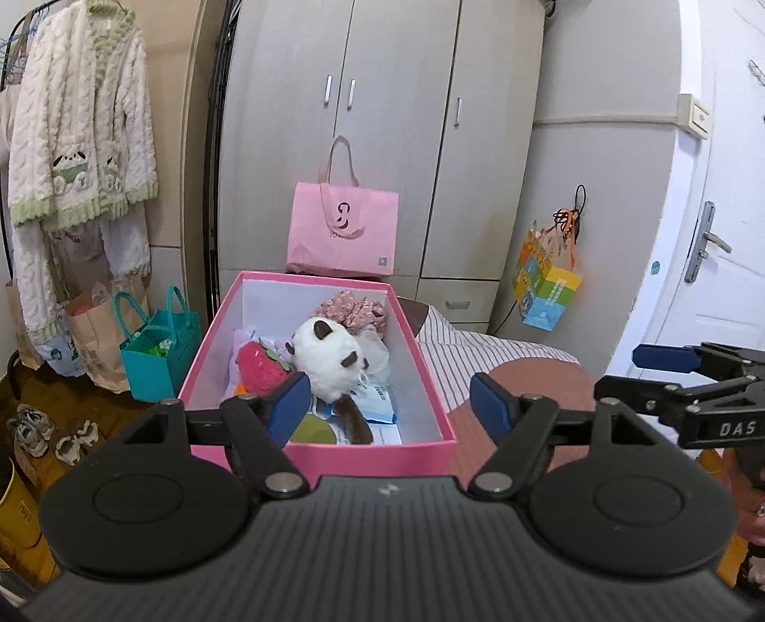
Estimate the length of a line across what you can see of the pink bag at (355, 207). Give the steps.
Real span ≈ 31.2 cm
Opposite edges: (293, 202), (397, 211)
Span in pixels = √((397 - 293)² + (211 - 202)²) = 104 px
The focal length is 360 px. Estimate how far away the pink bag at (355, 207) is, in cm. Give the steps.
Depth = focal length · real span / span in pixels = 360 · 31.2 / 104 = 108.0 cm
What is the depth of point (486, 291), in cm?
139.0
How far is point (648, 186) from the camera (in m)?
0.657
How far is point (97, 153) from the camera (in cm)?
68.7
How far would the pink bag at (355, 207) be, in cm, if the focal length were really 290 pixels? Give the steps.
Depth = focal length · real span / span in pixels = 290 · 31.2 / 104 = 87.0 cm
